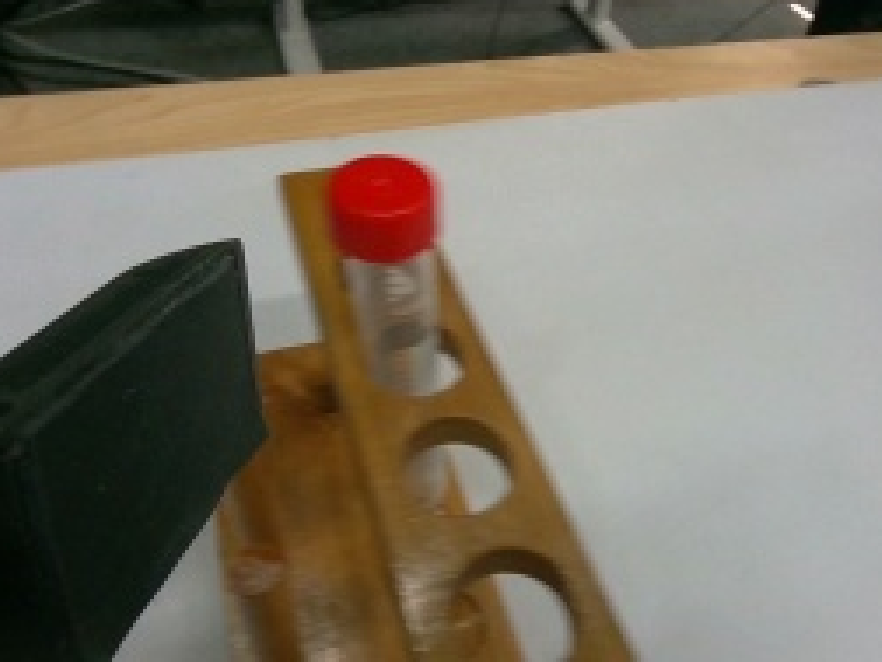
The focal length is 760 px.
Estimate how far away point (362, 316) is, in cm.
15.3
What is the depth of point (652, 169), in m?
0.40
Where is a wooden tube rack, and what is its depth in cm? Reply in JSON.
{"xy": [358, 565], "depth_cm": 20.3}
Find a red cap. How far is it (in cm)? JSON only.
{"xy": [383, 197], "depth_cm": 13.7}
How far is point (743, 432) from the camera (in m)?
0.28
